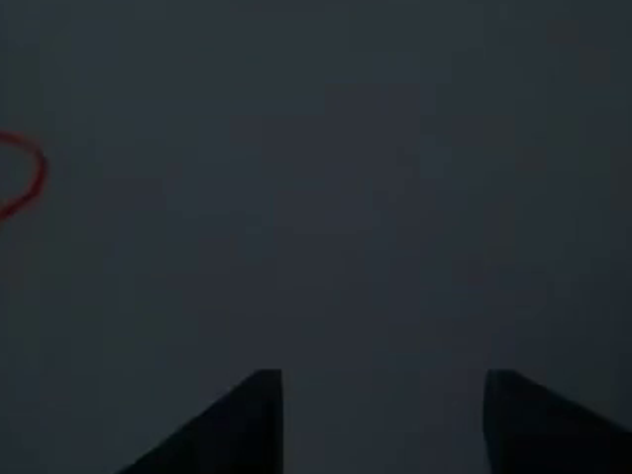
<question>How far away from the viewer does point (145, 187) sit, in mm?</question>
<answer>307 mm</answer>
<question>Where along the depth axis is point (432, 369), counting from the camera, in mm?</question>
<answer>232 mm</answer>
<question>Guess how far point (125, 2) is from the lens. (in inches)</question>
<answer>13.9 in</answer>
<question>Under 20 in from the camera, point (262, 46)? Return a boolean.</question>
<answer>true</answer>
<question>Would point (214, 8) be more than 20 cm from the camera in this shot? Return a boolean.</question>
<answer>true</answer>
